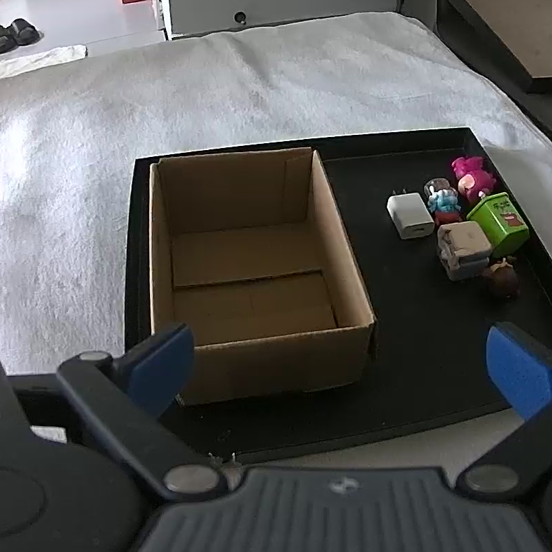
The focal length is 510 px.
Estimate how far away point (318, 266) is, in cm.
45.8
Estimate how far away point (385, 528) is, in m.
0.050
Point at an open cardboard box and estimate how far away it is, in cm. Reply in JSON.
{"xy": [252, 258], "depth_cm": 45.7}
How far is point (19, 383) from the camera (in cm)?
8.0
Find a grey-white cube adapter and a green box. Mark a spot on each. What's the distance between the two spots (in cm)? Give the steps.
Grey-white cube adapter: at (411, 216), depth ≈ 50.4 cm
Green box: at (500, 224), depth ≈ 47.4 cm
Gap across the image ≈ 8.3 cm
Depth gap = 50.4 - 47.4 = 3.0 cm
Total distance = √(gap across the image² + depth gap²) = √(8.3² + 3.0²) = 8.8 cm
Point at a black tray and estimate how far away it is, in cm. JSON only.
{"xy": [417, 389], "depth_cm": 38.6}
